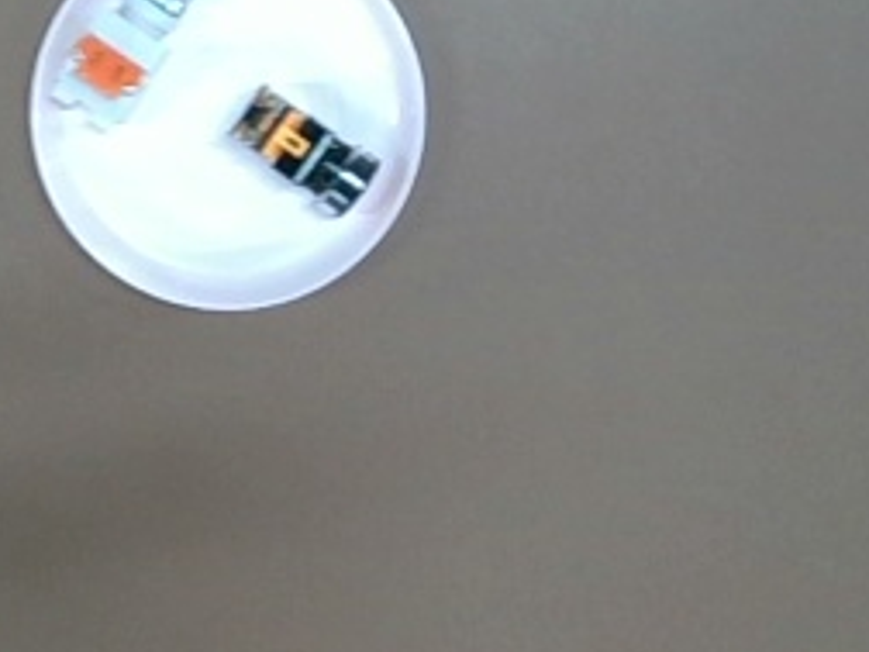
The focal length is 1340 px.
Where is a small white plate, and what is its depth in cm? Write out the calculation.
Pixel: (174, 201)
Edge pixels: (32, 113), (422, 113)
Size in the image = 422 - 32 = 390 px
Actual size ≈ 18.6 cm
Depth = focal length · actual size / size in the image = 1340 · 18.6 / 390 = 63.9 cm
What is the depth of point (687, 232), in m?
0.645
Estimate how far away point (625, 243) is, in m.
0.647
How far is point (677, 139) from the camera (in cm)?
64.0
